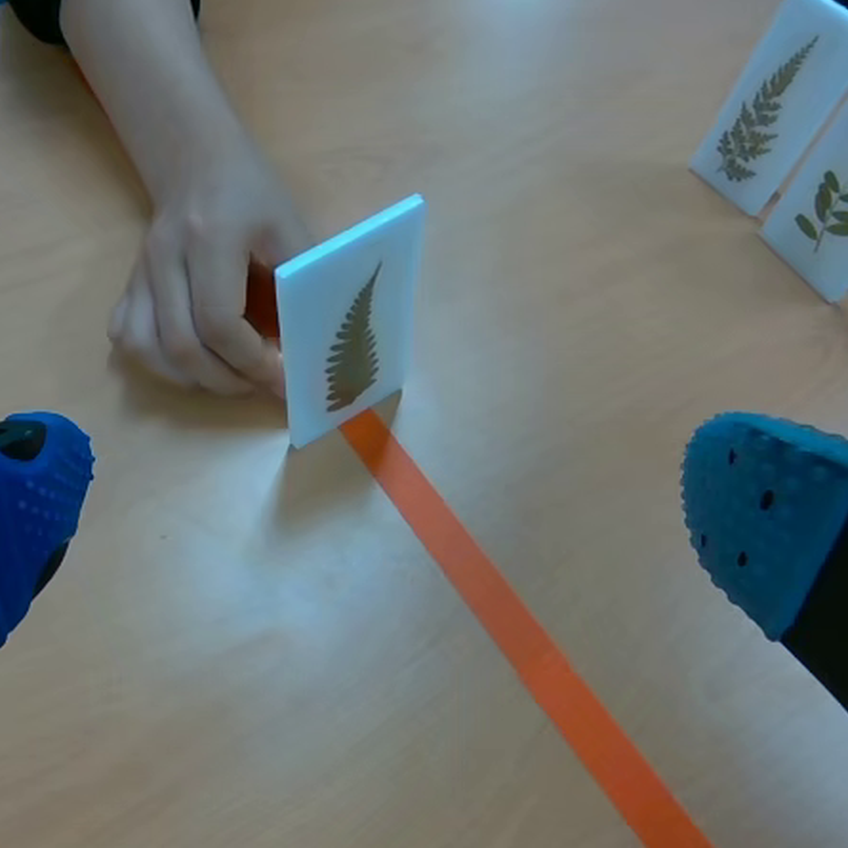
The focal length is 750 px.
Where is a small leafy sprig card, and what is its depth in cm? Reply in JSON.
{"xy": [814, 50], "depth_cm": 37.6}
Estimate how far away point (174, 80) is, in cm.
36.6
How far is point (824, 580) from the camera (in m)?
0.087
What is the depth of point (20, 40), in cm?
49.2
